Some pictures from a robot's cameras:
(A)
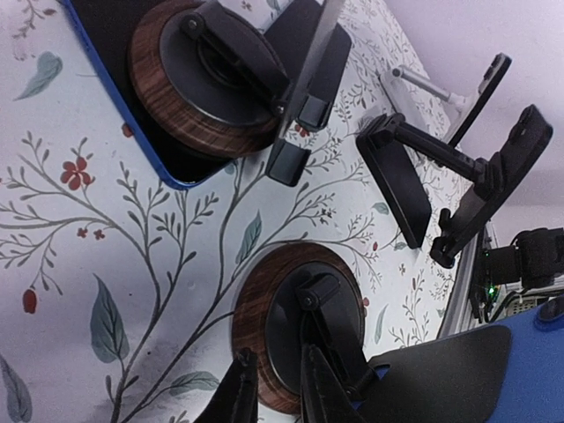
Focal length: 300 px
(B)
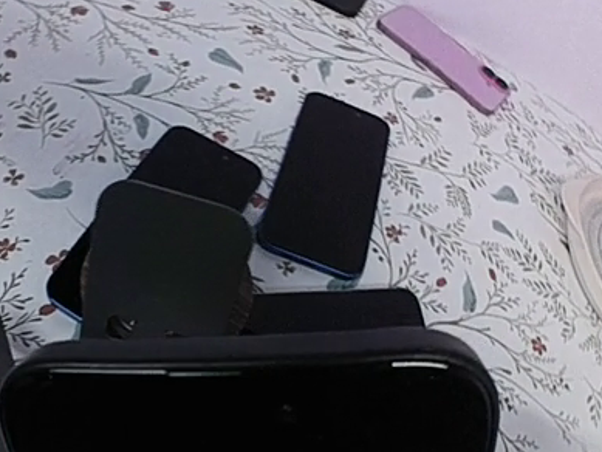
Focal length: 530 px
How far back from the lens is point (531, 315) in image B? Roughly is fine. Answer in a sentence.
From the lens, point (531, 315) in image B is about 366 millimetres away.
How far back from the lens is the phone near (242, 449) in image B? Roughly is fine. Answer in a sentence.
The distance between the lens and the phone near (242, 449) in image B is 66 millimetres.
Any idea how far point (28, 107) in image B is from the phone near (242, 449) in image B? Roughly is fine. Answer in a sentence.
The 3D distance between point (28, 107) in image B and the phone near (242, 449) in image B comes to 328 millimetres.
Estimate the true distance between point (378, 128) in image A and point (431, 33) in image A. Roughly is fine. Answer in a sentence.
In the real scene, point (378, 128) in image A and point (431, 33) in image A are separated by 424 millimetres, point to point.
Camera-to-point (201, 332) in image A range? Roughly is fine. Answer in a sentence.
In camera coordinates, point (201, 332) in image A has a depth of 114 millimetres.
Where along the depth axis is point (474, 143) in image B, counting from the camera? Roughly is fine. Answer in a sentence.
The z-distance from the camera to point (474, 143) in image B is 449 millimetres.
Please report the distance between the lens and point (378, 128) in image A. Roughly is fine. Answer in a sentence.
Point (378, 128) in image A has a depth from the camera of 229 millimetres.
